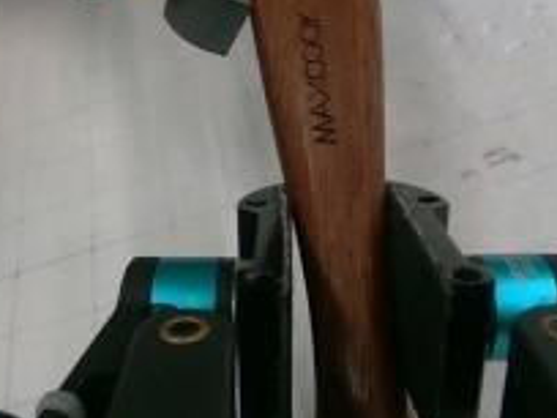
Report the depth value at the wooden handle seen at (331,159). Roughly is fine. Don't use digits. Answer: ninety-four millimetres
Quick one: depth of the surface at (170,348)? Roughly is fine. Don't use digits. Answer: sixty-three millimetres
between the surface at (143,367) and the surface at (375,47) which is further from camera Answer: the surface at (375,47)
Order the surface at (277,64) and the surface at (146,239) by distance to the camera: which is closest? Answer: the surface at (277,64)
